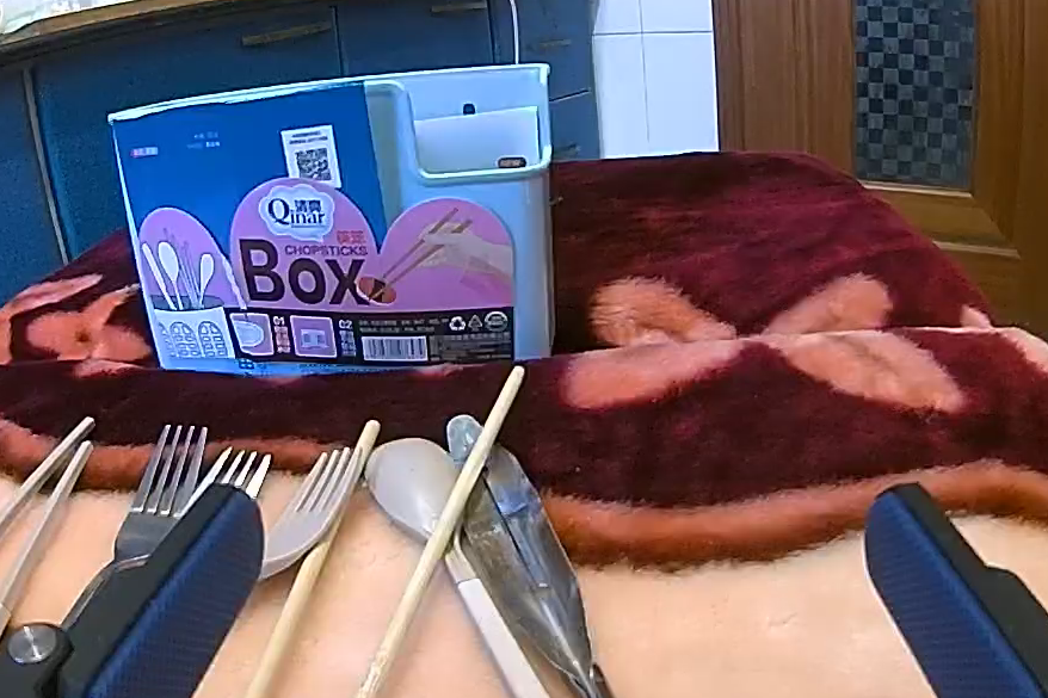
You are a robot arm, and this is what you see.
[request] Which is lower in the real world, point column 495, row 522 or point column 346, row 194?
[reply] It's point column 495, row 522.
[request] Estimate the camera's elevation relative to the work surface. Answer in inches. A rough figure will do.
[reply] It's 5 in up.
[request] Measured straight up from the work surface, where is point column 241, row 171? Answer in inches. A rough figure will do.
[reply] Its height is 3 in.
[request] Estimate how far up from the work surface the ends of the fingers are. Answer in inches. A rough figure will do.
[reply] I'd estimate 2 in.
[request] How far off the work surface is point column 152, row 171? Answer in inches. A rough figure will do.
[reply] Its height is 4 in.
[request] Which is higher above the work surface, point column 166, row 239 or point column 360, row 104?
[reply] Point column 360, row 104 is higher.
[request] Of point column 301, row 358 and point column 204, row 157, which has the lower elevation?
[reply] It's point column 301, row 358.
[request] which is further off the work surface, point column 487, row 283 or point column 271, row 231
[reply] Point column 271, row 231 is higher.
